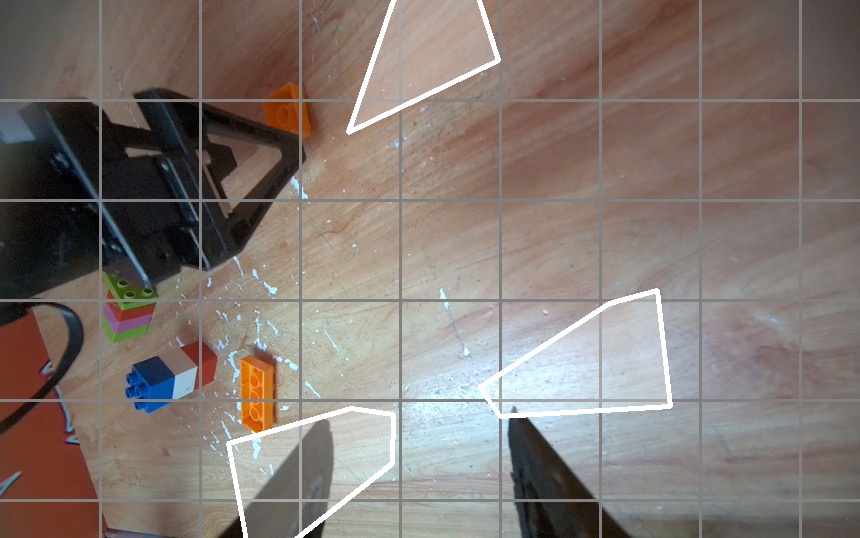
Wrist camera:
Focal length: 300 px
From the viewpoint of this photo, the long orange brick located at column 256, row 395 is 0.27 metres away.
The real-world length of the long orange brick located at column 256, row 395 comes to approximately 0.07 metres.
